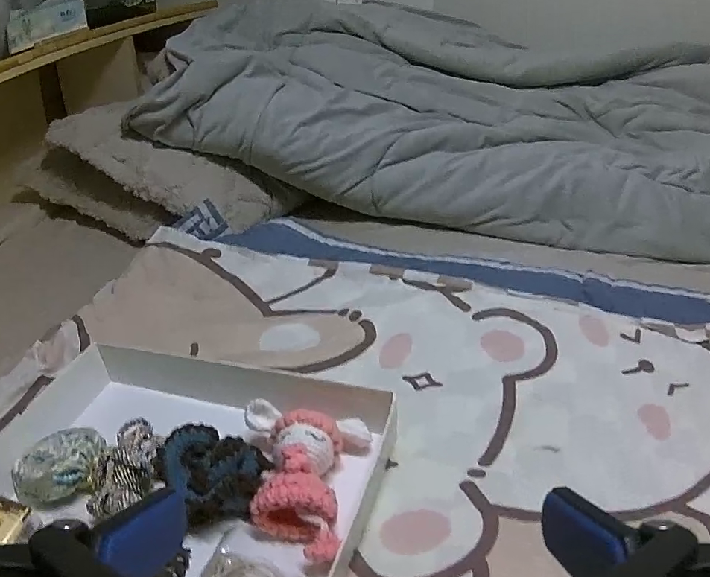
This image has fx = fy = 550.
Q1. Distance from camera: which is greater, pixel (413, 445) or pixel (428, 256)?
A1. pixel (428, 256)

Q2. From this vantage point, how far off is pixel (589, 112)?
A2. 87.3 centimetres

Q3. Distance, pixel (235, 151) to pixel (413, 445)?
A3. 53.4 centimetres

Q4. farther from camera: pixel (496, 508) than pixel (386, 39)? Reply YES or NO.
A4. NO

Q5. Which is more close to camera, pixel (235, 151) or pixel (401, 270)?
A5. pixel (401, 270)

Q6. Measure the straight-line distance from pixel (401, 270) to pixel (428, 256).
A6. 7.7 centimetres

Q7. Based on this photo, what's the distance between pixel (496, 508) and pixel (589, 112)?
A7. 74.9 centimetres

